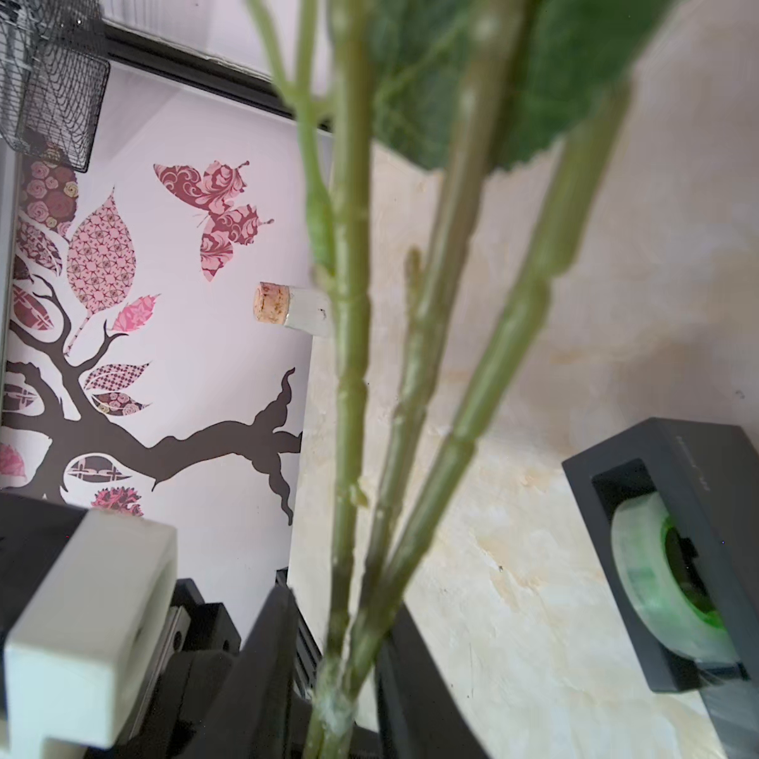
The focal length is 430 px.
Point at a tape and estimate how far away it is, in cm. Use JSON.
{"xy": [673, 607], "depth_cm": 13.5}
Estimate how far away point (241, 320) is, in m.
0.705
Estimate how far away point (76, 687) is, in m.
0.082
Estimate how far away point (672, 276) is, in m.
0.209
